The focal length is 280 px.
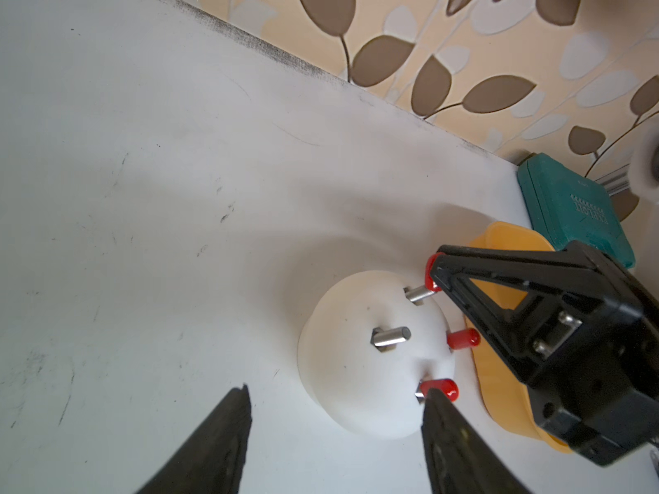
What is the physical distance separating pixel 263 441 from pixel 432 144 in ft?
1.53

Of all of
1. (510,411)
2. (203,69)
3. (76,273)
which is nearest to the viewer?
(76,273)

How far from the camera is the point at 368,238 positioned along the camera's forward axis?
34.2cm

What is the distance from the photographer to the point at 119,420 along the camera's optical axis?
0.633 feet

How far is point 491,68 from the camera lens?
44.0 centimetres

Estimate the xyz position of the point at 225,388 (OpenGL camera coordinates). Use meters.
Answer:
(-0.083, -0.107, -0.225)

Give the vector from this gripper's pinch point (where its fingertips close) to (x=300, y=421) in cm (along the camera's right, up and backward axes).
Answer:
(-2.7, -9.0, -14.3)

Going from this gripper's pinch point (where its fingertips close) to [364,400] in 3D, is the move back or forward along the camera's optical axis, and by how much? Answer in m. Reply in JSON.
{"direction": "forward", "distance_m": 0.089}

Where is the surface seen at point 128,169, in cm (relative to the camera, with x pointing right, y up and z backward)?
(-18.1, 6.6, -25.4)

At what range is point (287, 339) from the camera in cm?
25.8

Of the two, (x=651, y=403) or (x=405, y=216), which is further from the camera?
(x=405, y=216)

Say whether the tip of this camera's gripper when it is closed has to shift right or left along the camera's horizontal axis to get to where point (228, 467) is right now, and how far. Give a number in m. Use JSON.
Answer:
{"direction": "left", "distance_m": 0.032}

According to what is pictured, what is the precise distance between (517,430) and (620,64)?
1.802 ft

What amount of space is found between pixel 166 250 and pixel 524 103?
1.996ft

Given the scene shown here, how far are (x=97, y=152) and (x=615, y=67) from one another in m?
0.72

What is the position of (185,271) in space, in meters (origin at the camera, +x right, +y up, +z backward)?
(-0.125, -0.020, -0.243)

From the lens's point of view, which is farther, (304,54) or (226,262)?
(304,54)

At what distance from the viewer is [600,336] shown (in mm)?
135

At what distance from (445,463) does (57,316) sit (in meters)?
0.26

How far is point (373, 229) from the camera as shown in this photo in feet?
1.16

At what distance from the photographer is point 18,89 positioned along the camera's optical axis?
241 mm

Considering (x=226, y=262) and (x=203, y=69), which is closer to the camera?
(x=226, y=262)

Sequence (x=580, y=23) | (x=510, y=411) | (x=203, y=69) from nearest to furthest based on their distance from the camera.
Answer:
(x=510, y=411) → (x=203, y=69) → (x=580, y=23)

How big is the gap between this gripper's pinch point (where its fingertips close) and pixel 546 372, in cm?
13.4

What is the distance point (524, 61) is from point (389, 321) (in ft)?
1.57

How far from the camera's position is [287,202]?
12.27 inches

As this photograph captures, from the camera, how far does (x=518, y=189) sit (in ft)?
1.81
